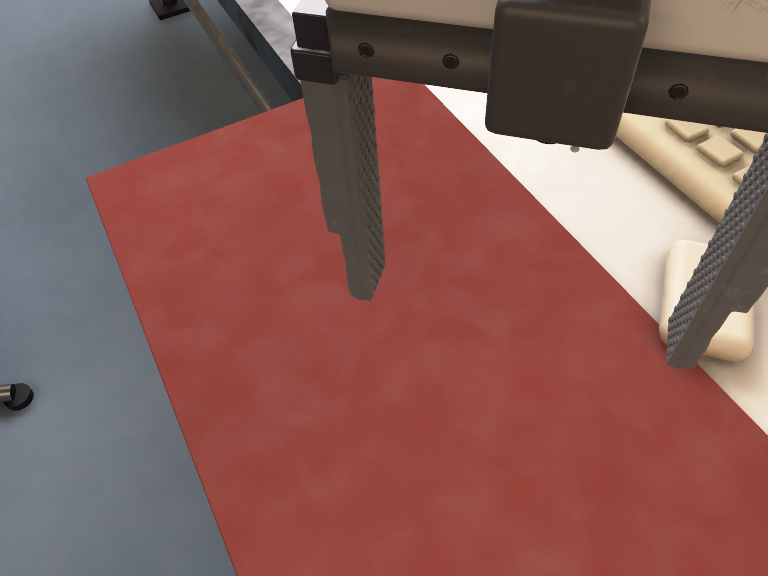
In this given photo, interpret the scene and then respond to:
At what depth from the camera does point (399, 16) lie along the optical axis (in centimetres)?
17.2

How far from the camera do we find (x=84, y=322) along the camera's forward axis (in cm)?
149.9

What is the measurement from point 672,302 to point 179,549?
996mm

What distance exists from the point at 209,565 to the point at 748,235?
1.16 metres

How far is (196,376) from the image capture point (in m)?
0.54

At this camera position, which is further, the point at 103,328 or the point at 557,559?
the point at 103,328

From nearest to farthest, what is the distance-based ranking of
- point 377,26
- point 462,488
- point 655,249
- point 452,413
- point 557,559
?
point 377,26, point 557,559, point 462,488, point 452,413, point 655,249

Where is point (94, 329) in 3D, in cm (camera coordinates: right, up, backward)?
(-65.1, -9.3, -148.5)

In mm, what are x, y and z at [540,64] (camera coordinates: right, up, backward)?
(35, 50, -147)

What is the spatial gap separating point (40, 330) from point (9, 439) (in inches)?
10.39

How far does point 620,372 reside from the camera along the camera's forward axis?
1.712ft

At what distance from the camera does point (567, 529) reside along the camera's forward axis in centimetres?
45.1

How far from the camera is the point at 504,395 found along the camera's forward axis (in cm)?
51.4

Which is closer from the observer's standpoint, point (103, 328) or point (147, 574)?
point (147, 574)

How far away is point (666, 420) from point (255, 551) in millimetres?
313

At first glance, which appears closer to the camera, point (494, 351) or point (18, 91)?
point (494, 351)

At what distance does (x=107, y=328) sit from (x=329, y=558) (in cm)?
119.5

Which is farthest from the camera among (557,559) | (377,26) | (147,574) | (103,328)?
(103,328)

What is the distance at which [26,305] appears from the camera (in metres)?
1.54

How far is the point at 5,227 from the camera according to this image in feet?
5.55

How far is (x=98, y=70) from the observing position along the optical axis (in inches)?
82.32

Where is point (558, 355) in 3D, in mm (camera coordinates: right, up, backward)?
(141, -54, -534)

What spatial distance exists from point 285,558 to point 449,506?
118 mm
